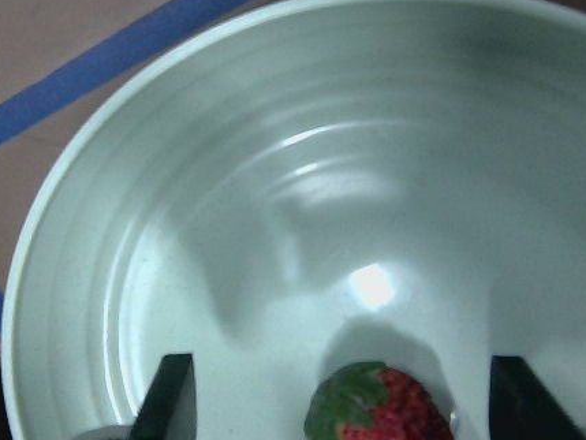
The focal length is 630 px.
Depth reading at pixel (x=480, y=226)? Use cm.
16.1 centimeters

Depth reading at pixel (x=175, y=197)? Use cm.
16.8 centimeters

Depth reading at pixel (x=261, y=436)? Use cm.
18.6 centimeters

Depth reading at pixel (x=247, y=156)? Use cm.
16.3 centimeters

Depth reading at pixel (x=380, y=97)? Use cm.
15.1 centimeters

